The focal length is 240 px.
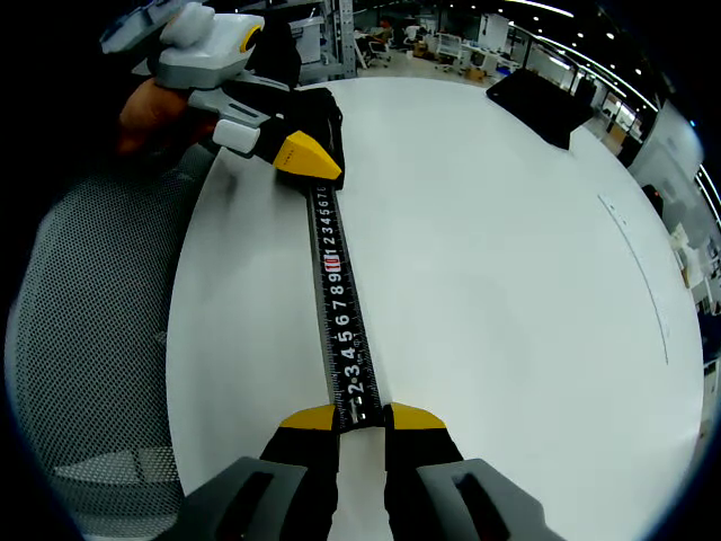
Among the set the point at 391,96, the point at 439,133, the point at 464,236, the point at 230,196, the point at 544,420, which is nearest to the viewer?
the point at 544,420

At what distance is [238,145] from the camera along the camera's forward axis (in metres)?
0.134

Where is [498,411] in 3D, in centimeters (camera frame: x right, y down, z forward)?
(8.7, 8.1, 12.0)

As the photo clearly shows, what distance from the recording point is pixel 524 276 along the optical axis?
0.532 feet

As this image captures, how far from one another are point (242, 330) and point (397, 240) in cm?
13.0

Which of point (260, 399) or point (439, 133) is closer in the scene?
point (260, 399)

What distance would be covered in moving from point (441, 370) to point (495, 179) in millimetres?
210

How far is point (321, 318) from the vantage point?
13.5 centimetres

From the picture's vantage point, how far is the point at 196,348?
14.3 centimetres

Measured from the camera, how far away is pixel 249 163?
0.242 m

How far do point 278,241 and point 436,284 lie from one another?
12.6 cm

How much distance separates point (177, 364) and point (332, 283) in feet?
0.462

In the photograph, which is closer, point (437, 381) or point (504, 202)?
point (437, 381)

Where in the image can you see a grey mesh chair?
(89, 360)

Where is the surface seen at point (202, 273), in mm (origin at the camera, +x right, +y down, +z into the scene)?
(-138, -10, 173)

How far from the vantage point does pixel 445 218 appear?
0.615 feet

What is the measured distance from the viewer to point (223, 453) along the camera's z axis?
10.9 cm

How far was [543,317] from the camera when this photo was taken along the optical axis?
146 millimetres
